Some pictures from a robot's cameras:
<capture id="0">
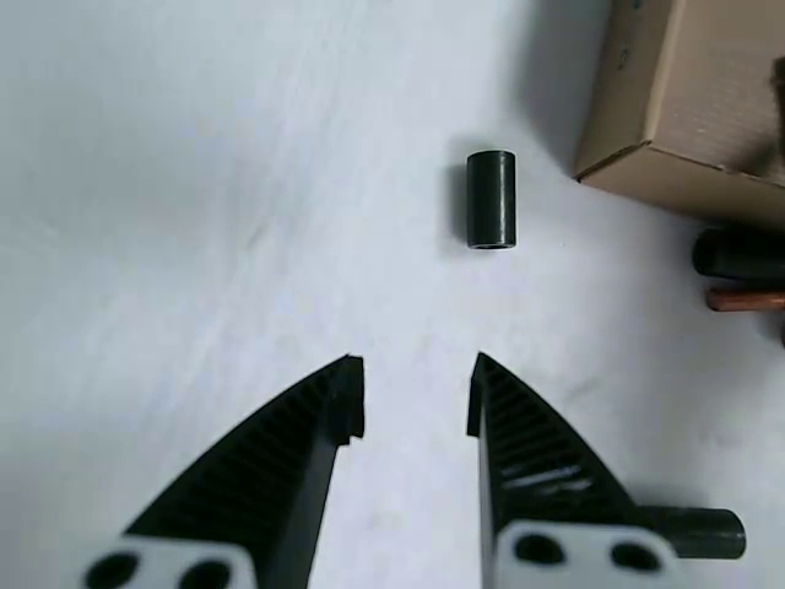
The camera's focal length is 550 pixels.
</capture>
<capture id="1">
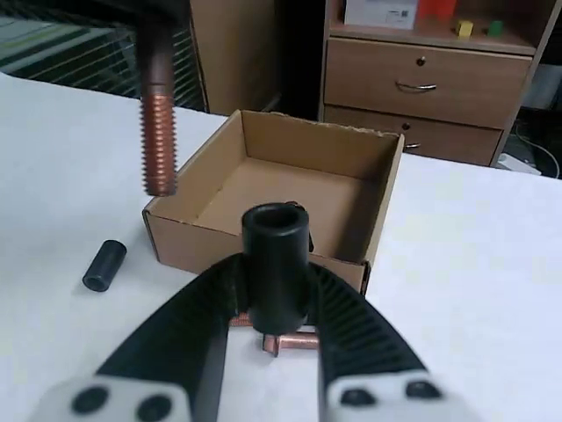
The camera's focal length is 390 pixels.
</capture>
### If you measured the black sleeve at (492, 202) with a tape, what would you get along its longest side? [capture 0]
Probably 3.7cm.

